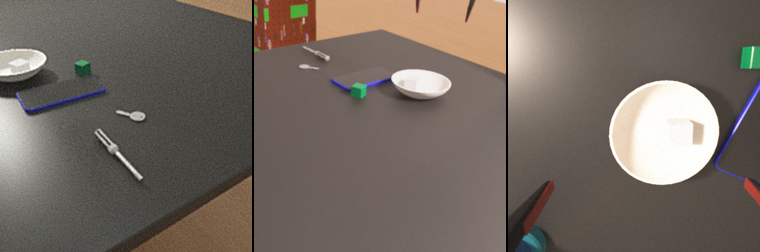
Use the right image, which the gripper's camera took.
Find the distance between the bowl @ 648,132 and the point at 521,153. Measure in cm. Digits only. 18.0
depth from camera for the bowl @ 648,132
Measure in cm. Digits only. 29.6
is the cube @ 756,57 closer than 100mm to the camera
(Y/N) N
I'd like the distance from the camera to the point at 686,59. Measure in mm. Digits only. 273
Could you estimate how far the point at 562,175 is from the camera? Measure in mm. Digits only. 316
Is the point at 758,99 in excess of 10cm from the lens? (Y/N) Y
